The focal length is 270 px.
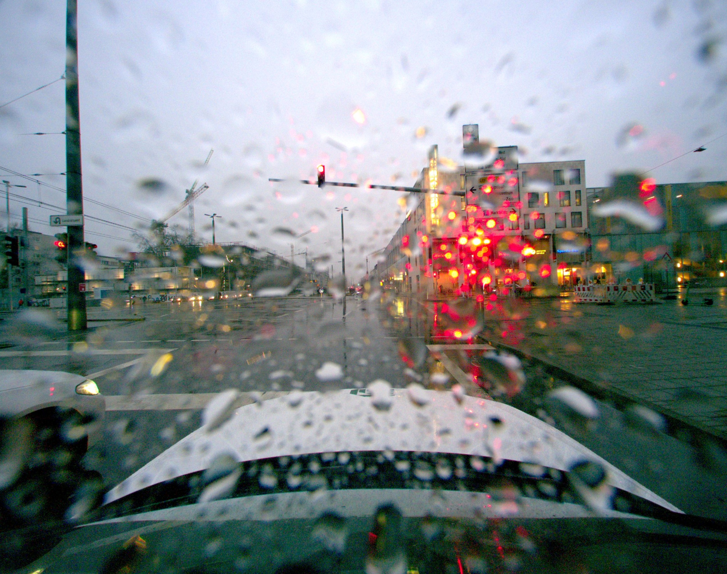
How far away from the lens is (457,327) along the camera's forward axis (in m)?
9.78

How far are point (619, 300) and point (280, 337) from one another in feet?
58.1

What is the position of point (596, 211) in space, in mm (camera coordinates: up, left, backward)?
(12739, -39846, -47587)

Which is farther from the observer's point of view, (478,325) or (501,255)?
(501,255)

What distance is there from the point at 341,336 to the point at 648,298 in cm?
1699

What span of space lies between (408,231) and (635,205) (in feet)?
132

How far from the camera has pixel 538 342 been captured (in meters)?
6.56

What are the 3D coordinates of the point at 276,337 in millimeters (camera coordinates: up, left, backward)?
(-1513, 2684, -7963)

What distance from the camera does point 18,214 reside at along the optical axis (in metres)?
9.29

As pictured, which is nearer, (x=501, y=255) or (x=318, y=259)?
(x=318, y=259)

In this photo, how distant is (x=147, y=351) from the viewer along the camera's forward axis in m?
6.68

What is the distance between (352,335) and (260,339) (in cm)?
268

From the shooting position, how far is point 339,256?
3984cm

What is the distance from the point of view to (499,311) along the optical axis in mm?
14006

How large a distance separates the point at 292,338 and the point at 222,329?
348cm

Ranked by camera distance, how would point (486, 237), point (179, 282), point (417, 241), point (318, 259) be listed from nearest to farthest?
point (318, 259) < point (486, 237) < point (417, 241) < point (179, 282)

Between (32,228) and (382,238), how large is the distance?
49568mm

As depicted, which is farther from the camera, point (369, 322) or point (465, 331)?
point (369, 322)

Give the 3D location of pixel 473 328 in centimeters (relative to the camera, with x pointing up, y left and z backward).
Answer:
(-145, -361, -934)

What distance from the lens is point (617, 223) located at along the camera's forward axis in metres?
47.4

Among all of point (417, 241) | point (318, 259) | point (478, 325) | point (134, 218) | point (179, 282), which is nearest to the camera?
point (478, 325)

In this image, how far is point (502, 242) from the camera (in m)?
47.9

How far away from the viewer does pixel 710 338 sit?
5937 mm
